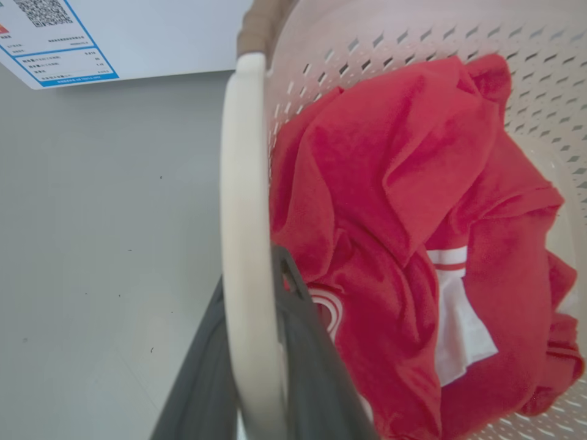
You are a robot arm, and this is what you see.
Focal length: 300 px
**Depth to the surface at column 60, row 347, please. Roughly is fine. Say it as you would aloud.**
Nineteen centimetres

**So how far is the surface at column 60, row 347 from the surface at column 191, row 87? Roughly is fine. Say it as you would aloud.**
Twenty-two centimetres

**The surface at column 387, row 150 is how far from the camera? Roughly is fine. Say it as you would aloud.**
Sixteen centimetres

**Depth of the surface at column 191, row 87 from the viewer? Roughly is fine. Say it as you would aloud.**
Twenty-four centimetres

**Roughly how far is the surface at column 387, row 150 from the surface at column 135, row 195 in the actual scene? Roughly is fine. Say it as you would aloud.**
Eighteen centimetres

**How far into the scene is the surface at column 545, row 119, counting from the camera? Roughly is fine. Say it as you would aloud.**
Twenty-three centimetres

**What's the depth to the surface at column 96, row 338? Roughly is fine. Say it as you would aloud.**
Twenty centimetres

